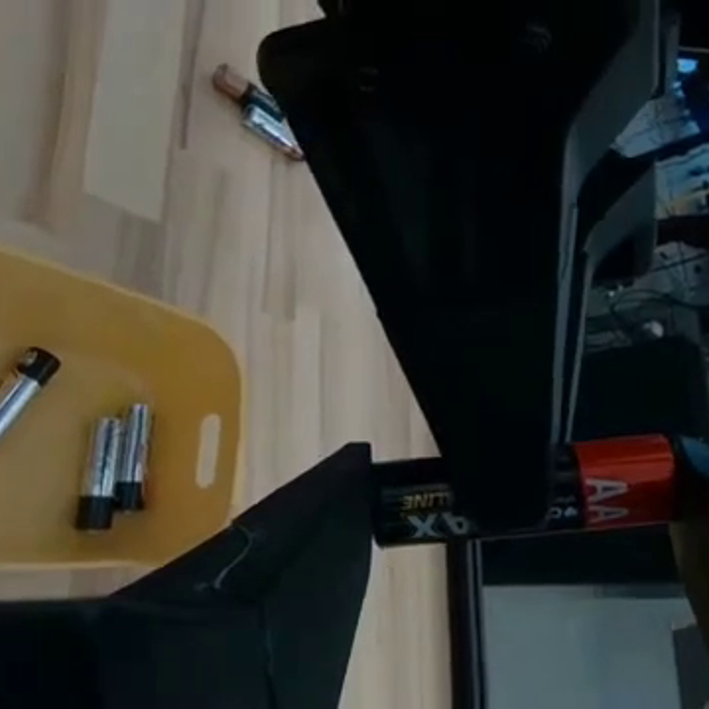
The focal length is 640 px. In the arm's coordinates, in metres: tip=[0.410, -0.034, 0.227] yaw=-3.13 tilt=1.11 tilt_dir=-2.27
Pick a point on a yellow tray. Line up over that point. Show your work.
Yellow tray: pixel (221, 396)
Going straight down, the gripper lands at: (514, 469)
Gap right in the image: about 0.064 m (measured in the arm's xy plane; from this camera angle, the point appears left of the landing spot)
Gap up in the image: about 0.070 m
Image right, in the arm's axes = (cos(yaw), sin(yaw)) = (cos(-3.13), sin(-3.13)) = (-1.000, -0.012)
Image up, in the arm's axes = (-sin(yaw), cos(yaw)) = (0.012, -1.000)
Move = gap right * image right + gap up * image up = 0.064 * (-1.000, -0.012) + 0.070 * (0.012, -1.000) = (-0.063, -0.071) m
Target = tip + move = (0.410, -0.034) + (-0.063, -0.071) = (0.347, -0.105) m
Distance to move = sqrt((-0.063)^2 + (-0.071)^2) = 0.095 m
Lined up already (within 0.02 m)? 0.095 >= 0.02, so no
